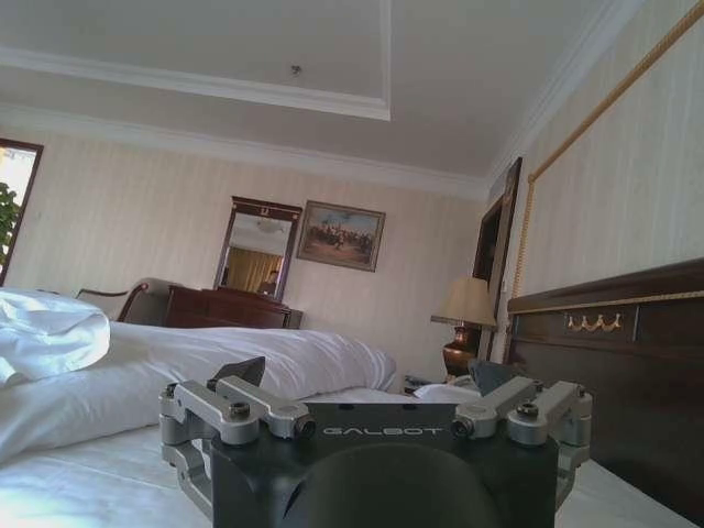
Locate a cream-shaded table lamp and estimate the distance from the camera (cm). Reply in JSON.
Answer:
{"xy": [464, 319], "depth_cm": 269.9}

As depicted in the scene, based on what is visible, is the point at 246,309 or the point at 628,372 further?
the point at 246,309

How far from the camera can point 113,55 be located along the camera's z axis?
345.4cm

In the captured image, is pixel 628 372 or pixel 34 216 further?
pixel 34 216

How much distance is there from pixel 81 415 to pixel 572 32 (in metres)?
2.54

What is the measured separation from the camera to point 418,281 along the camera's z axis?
4168mm

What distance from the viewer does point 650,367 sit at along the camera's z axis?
1071 mm

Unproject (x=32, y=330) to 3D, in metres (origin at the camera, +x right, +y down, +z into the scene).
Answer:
(-0.631, 0.128, 0.855)

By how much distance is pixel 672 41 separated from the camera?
51.73 inches

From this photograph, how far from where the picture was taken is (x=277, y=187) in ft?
14.53

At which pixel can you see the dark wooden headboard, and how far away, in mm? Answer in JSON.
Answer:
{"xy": [616, 364], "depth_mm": 1232}

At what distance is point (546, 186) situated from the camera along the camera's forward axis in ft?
7.75

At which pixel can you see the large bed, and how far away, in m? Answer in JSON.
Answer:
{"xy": [100, 484], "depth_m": 0.686}

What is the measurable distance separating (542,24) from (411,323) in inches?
105.62

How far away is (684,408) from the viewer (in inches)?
36.71

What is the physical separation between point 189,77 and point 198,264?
1783 millimetres

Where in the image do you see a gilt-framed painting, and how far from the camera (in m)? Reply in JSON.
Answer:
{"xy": [339, 233], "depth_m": 4.298}

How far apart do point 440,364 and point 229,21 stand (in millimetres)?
3247

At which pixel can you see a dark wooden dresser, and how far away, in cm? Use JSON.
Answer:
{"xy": [232, 311], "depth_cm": 382.3}

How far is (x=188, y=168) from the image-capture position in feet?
14.93

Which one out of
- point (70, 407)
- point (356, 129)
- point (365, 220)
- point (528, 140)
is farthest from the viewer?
point (365, 220)

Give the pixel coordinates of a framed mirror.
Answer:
(259, 248)

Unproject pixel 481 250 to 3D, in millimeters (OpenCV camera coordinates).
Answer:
(1249, -155, 4020)
